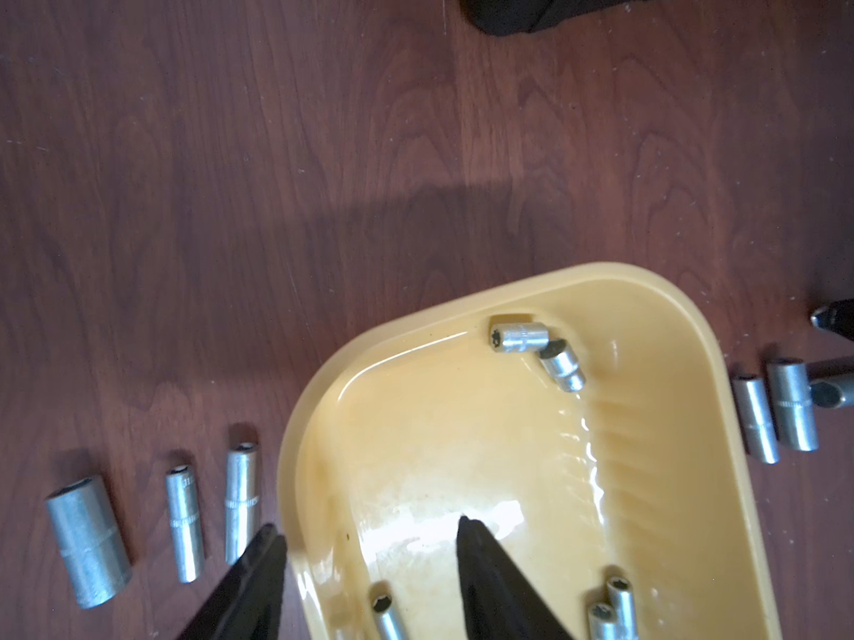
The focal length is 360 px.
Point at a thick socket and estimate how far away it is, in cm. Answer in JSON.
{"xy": [89, 541], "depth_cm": 15.0}
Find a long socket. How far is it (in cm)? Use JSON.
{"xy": [242, 458], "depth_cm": 16.1}
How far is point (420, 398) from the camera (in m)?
0.18
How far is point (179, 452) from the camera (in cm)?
16.9
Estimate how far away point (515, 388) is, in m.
0.19
